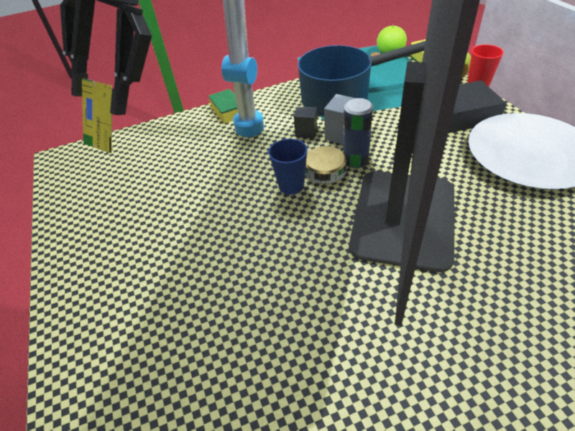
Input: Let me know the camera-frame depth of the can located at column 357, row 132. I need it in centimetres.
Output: 78.5
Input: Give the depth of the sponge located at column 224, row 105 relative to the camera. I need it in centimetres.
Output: 99.7
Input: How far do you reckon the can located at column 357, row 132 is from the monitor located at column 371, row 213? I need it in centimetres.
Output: 15.7
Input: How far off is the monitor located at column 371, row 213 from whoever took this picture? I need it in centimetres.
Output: 75.1
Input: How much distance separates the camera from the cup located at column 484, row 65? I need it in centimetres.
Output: 93.4
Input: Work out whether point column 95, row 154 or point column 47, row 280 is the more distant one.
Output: point column 95, row 154
